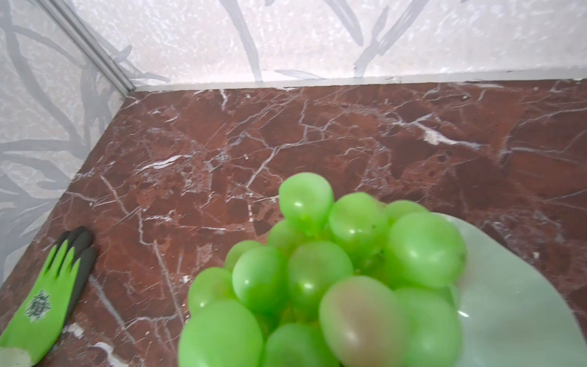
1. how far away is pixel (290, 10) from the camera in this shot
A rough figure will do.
It's 0.43 m away.
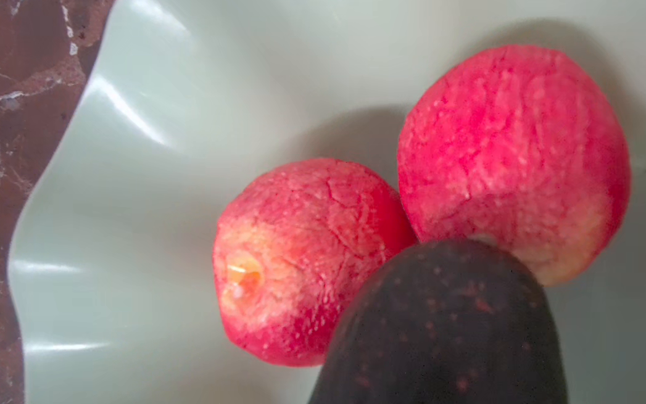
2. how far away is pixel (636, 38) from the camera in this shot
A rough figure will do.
It's 0.08 m away.
